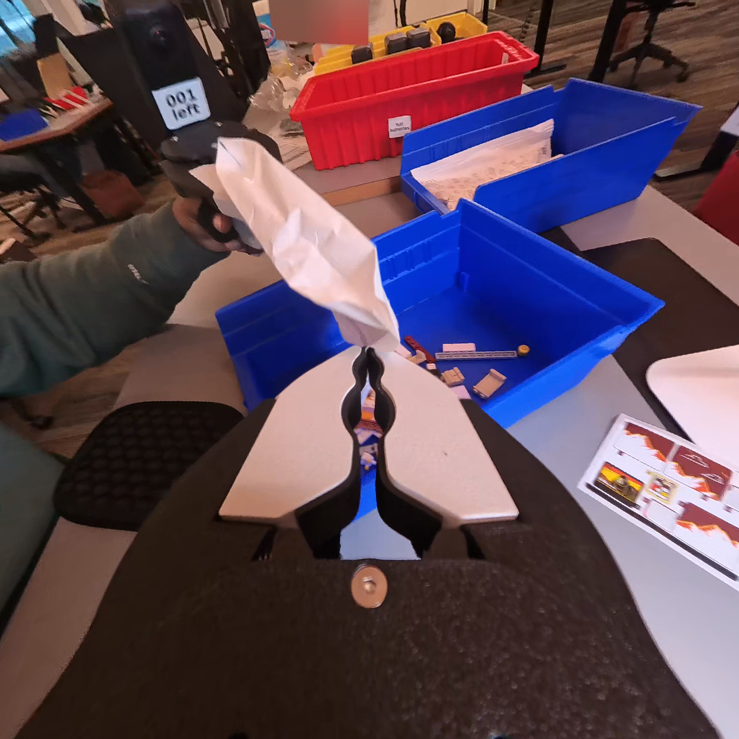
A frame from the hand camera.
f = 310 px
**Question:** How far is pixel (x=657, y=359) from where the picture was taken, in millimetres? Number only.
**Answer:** 292

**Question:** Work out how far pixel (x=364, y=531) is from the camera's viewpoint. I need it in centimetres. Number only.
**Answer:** 25.0

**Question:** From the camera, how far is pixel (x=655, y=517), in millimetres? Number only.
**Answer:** 221

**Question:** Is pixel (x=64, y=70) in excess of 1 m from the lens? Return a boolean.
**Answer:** true

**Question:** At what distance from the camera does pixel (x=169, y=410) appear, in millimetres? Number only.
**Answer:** 333

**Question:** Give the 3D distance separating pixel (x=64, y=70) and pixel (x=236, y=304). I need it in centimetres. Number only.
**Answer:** 382.1

